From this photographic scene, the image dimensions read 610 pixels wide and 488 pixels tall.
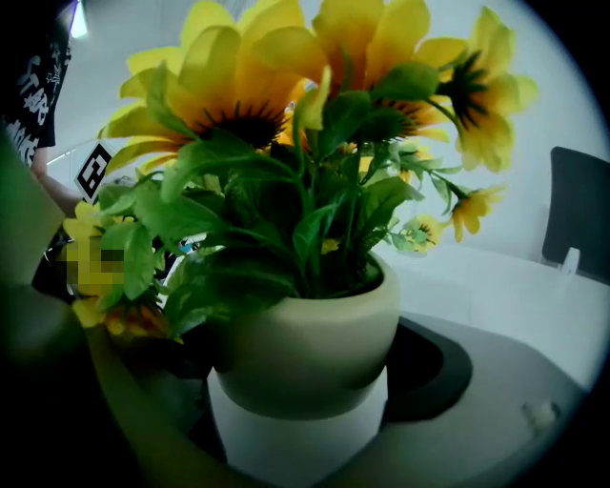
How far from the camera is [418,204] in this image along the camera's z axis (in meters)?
0.373
